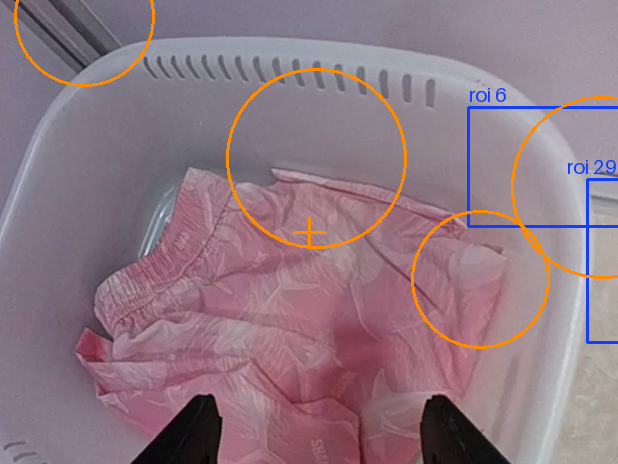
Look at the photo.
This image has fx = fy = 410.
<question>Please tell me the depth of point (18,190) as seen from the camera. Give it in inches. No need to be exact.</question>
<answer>about 9 in</answer>
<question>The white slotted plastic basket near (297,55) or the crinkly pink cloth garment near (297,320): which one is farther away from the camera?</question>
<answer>the crinkly pink cloth garment</answer>
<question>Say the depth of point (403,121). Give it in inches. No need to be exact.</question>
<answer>about 8 in</answer>
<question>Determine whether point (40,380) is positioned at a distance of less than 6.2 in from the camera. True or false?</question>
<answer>false</answer>
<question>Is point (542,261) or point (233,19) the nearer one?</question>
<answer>point (542,261)</answer>
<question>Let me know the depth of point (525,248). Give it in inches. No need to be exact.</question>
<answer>about 8 in</answer>
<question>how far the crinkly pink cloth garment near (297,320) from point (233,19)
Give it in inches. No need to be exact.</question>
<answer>about 8 in</answer>
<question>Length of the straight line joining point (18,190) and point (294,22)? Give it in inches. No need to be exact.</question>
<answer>about 9 in</answer>
